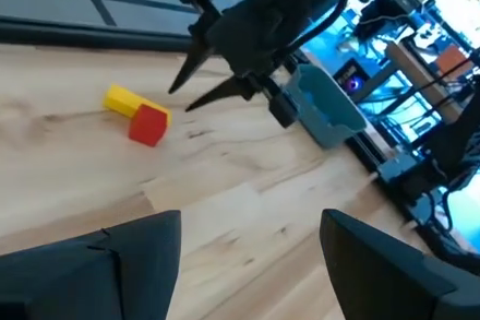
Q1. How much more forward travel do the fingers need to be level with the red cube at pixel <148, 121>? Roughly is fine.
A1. 264 millimeters.

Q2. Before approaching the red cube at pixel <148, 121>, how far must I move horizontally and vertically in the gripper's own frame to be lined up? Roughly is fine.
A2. 84 millimeters to the left and 28 millimeters down.

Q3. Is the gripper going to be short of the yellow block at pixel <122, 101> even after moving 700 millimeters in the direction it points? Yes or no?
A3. No.

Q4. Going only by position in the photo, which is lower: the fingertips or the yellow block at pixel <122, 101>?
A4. The fingertips.

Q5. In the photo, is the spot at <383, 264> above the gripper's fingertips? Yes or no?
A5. No.

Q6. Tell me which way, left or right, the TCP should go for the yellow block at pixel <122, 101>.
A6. Left.

